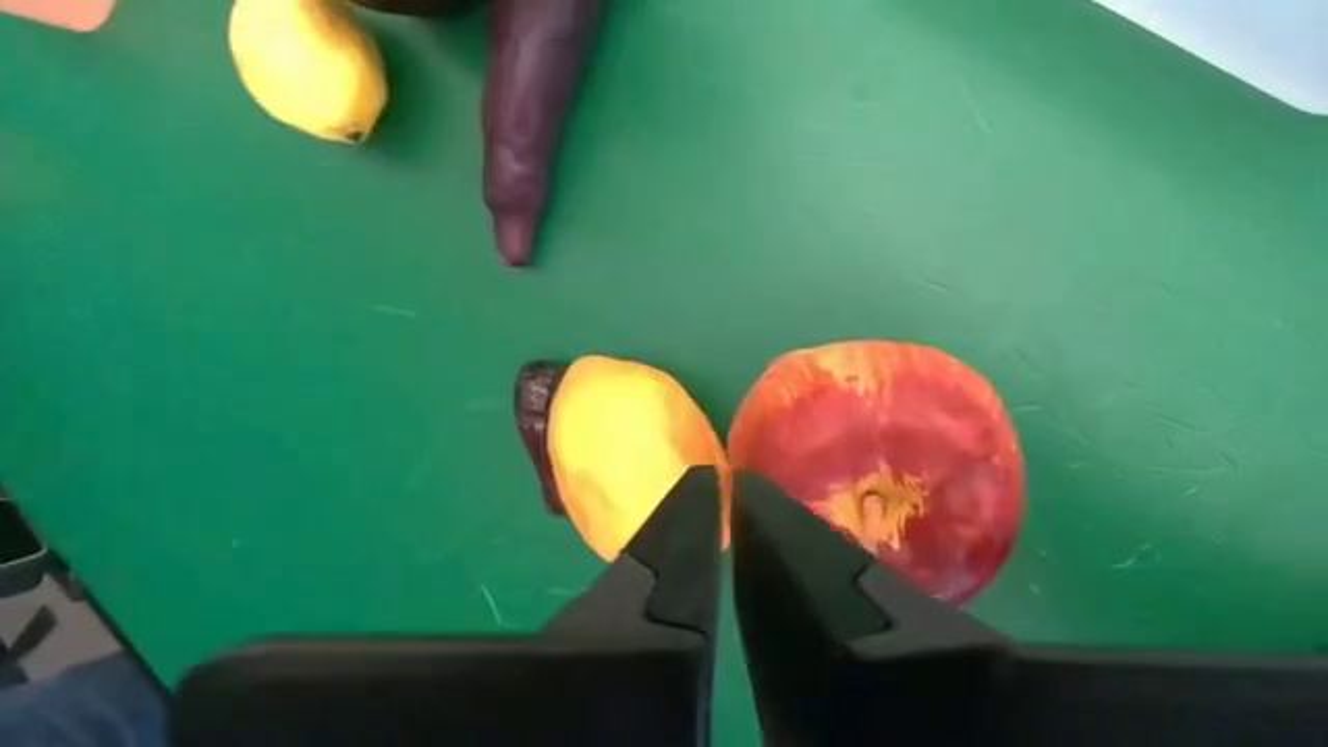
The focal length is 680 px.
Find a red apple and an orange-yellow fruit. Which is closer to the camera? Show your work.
Red apple: pixel (889, 457), depth ≈ 15.0 cm
Orange-yellow fruit: pixel (619, 440), depth ≈ 20.2 cm
Depths: 15.0 < 20.2
Closer: red apple
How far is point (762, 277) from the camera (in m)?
0.23
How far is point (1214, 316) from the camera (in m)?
0.20
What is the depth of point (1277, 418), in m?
0.19
